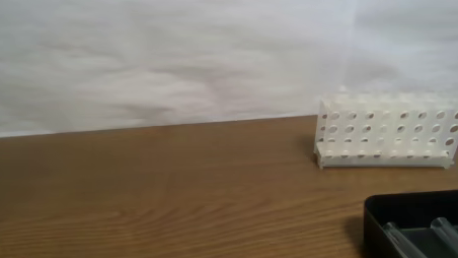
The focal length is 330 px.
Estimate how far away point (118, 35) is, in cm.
55.6
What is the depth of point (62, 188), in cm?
47.2
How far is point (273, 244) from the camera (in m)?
0.349
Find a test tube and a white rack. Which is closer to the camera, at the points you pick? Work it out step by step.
Test tube: at (449, 235), depth: about 33.3 cm
White rack: at (381, 130), depth: about 45.1 cm
Comparison: 33.3 < 45.1
Answer: test tube
